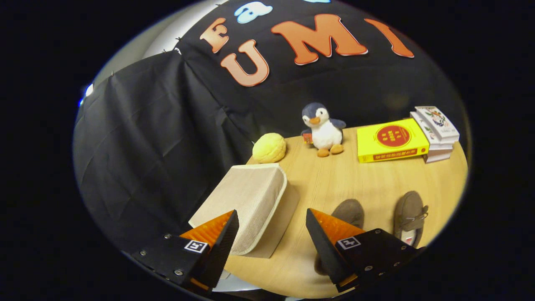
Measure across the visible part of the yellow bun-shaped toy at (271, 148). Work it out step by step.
True span: about 15.2 cm
Edge pixels: (253, 148), (286, 148)
Span in the image = 286 - 253 = 33 px
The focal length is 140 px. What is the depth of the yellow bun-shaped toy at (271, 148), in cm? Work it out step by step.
Depth = focal length * true span / span in the image = 140 * 15.2 / 33 = 64.5 cm
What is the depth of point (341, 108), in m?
0.584
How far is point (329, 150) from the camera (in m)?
0.527
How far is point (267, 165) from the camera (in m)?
0.359
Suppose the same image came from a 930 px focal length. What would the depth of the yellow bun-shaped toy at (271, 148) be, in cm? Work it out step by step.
Depth = focal length * true span / span in the image = 930 * 15.2 / 33 = 428.4 cm
